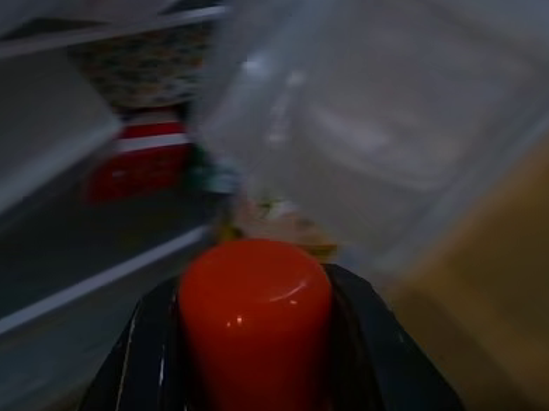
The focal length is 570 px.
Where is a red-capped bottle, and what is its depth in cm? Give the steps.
Location: (253, 320)
Edges: (191, 374), (326, 374)
Span in pixels = 326 − 191 = 135 px
Real span ≈ 2.1 cm
Depth = focal length × real span / span in pixels = 570 × 2.1 / 135 = 8.9 cm
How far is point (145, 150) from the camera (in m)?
0.613
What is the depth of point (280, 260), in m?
0.093
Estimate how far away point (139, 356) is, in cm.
7.8
